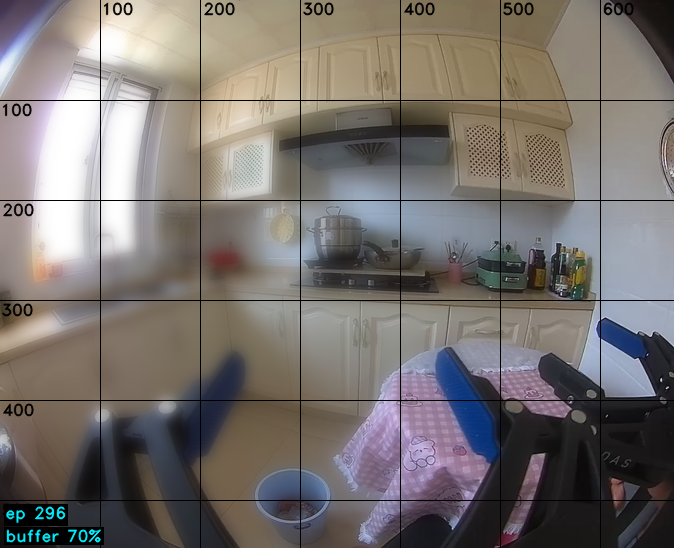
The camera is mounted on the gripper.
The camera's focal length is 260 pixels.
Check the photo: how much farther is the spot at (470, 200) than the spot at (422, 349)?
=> 1.1 ft
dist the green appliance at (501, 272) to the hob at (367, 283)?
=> 2.3 ft
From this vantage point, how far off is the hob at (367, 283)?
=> 4.3 ft
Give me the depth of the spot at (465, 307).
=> 3.4 ft
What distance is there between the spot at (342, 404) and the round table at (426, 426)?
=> 3.3 ft
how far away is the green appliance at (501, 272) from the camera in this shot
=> 3.6 ft
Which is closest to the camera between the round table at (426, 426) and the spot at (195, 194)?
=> The round table at (426, 426)
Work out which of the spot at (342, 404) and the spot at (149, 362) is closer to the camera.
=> The spot at (149, 362)
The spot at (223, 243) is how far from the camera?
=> 6.9 ft
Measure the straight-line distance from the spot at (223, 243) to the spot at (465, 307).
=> 6.4 ft
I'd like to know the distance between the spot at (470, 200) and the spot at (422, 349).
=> 3.3 ft
